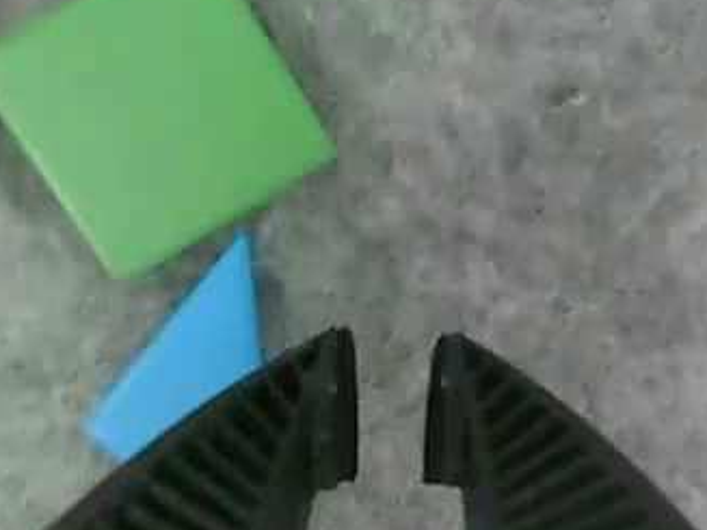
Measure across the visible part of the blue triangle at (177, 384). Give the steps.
True span ≈ 3.0 cm
Edges: (114, 460), (254, 293)
Apparent span = √((254 − 114)² + (460 − 293)²) = 218 px
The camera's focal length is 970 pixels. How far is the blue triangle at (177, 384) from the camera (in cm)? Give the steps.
Distance = focal length × true span / apparent span = 970 × 3.0 / 218 = 13.3 cm
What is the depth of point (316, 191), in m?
0.14
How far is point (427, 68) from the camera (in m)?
0.14
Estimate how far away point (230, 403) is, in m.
0.11
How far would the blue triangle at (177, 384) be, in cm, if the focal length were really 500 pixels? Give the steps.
Distance = focal length × true span / apparent span = 500 × 3.0 / 218 = 6.9 cm
